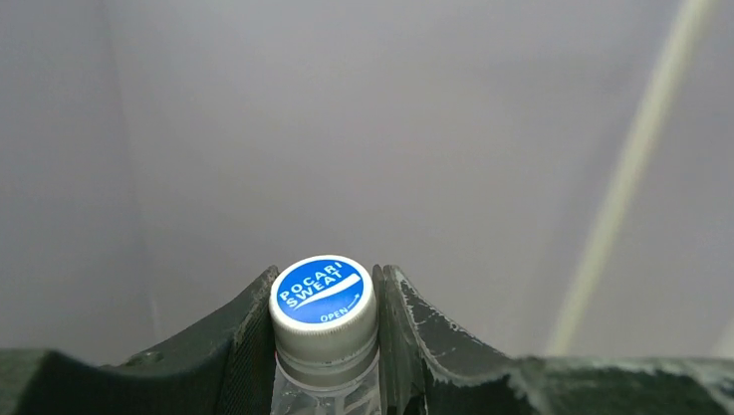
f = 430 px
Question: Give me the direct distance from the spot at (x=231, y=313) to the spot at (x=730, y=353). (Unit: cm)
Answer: 78.9 cm

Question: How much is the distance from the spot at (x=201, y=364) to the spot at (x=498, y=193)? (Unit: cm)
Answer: 54.3 cm

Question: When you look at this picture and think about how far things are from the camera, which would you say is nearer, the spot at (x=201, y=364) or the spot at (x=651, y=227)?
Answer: the spot at (x=201, y=364)

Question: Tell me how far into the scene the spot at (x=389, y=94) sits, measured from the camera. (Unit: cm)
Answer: 53.9 cm

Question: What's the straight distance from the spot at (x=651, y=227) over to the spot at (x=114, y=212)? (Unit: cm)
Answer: 74.1 cm

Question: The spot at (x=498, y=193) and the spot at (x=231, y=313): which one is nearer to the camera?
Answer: the spot at (x=231, y=313)

